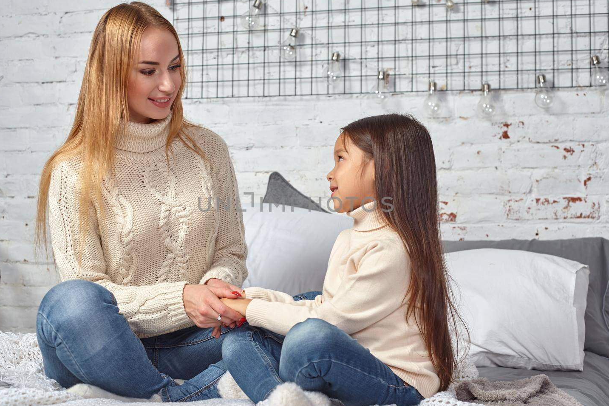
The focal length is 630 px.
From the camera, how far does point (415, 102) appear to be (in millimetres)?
2112

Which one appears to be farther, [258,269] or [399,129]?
[258,269]

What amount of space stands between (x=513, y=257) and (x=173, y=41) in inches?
41.0

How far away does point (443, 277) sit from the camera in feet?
3.94

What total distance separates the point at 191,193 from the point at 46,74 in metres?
1.24

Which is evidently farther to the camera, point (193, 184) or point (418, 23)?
point (418, 23)

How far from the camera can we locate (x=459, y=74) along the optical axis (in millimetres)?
2081

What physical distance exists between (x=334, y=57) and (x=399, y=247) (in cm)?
113

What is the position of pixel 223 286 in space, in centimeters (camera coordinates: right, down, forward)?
(-17, 17, 128)

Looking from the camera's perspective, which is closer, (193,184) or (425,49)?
(193,184)

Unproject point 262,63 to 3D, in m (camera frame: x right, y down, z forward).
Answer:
(-0.15, -0.49, 2.22)

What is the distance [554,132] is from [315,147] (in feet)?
2.55

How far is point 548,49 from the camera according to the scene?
2034mm

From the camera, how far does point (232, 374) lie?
1.13 metres

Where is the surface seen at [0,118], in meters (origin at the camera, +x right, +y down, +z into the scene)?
(-1.16, -0.32, 2.37)

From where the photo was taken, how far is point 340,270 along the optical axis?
1.22m

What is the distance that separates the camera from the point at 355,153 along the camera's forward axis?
125 cm

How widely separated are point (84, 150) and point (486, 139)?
4.22 feet

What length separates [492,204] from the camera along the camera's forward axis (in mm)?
2067

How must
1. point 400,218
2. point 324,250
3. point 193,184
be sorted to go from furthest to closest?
point 324,250
point 193,184
point 400,218

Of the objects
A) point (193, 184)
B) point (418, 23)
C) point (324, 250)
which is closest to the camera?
point (193, 184)

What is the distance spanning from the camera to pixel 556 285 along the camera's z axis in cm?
165

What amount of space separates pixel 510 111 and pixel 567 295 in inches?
26.9
